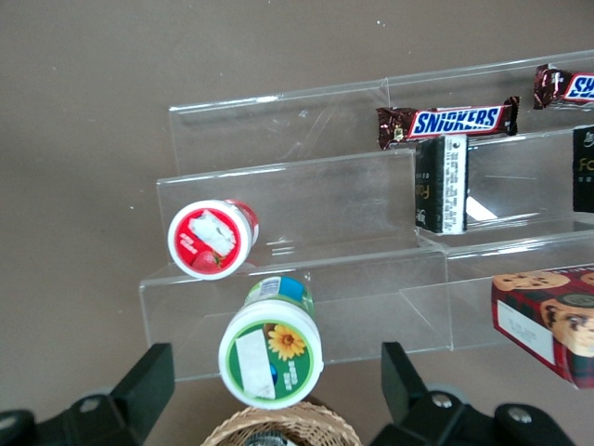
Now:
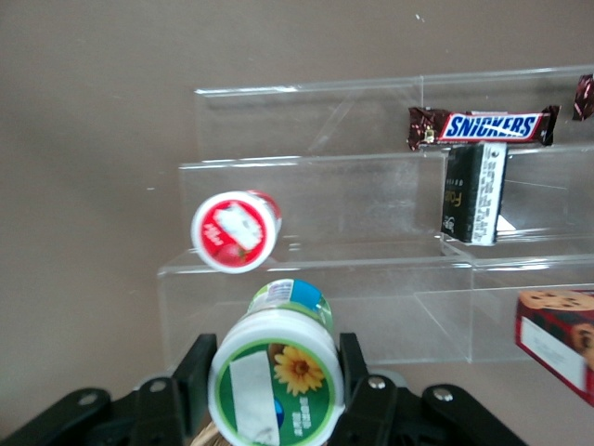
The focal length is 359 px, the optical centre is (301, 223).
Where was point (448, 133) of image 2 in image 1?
[416, 130]
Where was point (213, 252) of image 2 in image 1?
[190, 260]
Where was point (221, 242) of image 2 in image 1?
[196, 250]
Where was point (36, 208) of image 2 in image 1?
[17, 235]
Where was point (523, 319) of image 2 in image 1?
[498, 302]
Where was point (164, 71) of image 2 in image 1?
[136, 91]
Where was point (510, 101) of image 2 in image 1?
[474, 96]
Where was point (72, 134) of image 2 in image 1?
[49, 159]
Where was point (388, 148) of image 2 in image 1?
[361, 149]
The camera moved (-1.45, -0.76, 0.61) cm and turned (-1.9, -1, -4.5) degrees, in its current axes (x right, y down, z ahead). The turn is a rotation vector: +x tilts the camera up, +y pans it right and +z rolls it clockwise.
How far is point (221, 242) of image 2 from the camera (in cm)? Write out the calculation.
Match in image 1: (196, 250)
Lens distortion: small
Corrected for the turn = (196, 250) rotated by (1.9, 1, 4.5) degrees = (202, 230)
Parallax in x = 202 − 221 = -19 px
Pixels from centre = 202 − 301 = -99 px
Depth = (focal length × move right − pixels from centre × move ahead) / parallax = (359 × (-1.45) − (-99) × 0.61) / (-19) = (-520.55 − (-60.39)) / (-19) = -460.16 / (-19) = 24.2 cm
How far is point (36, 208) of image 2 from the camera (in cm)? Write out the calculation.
Match in image 1: (17, 235)
Lens distortion: small
Corrected for the turn = (17, 235) rotated by (1.9, 1, 4.5) degrees = (27, 201)
Parallax in x = 27 − 36 = -9 px, too small to triangulate
Depth ≈ 41.0 cm
